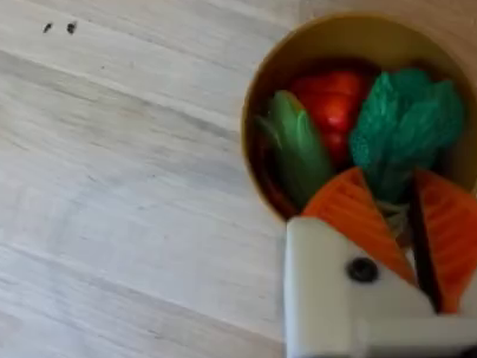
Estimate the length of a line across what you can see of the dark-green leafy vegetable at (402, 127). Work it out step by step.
Physical size ≈ 5.3 cm
Edge pixels: (368, 94), (434, 159)
Size in pixels = sqrt((434 - 368)^2 + (159 - 94)^2) = 93 px
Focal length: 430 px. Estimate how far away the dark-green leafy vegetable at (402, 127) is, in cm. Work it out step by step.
Distance from the camera = focal length * physical size / size in pixels = 430 * 5.3 / 93 = 24.5 cm
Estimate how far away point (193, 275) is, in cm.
32.2
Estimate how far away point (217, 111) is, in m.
0.338
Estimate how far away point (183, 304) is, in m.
0.319
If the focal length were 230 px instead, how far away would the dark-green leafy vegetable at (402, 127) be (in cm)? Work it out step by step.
Distance from the camera = focal length * physical size / size in pixels = 230 * 5.3 / 93 = 13.1 cm
